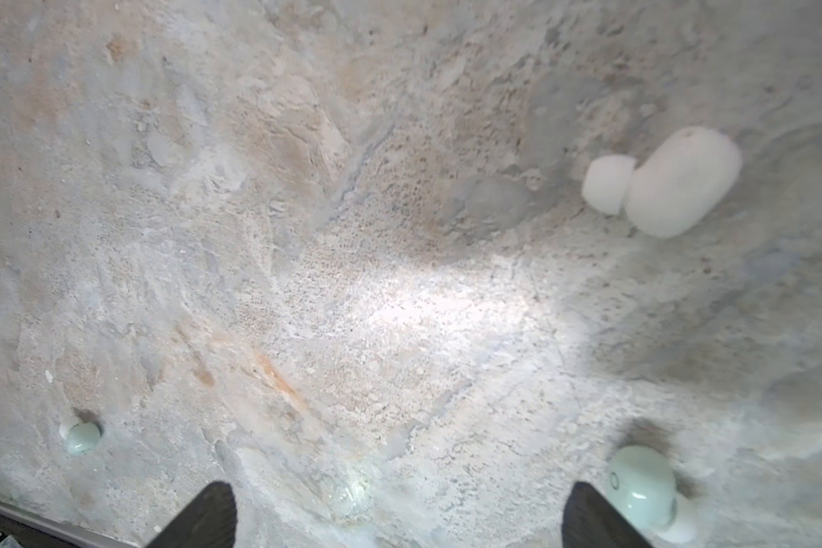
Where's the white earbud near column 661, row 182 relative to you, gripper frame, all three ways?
The move is 53 mm right, 62 mm up and 21 mm forward.
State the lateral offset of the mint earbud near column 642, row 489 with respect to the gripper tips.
From here, 69 mm right.
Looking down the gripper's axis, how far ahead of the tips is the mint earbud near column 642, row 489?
18 mm ahead.
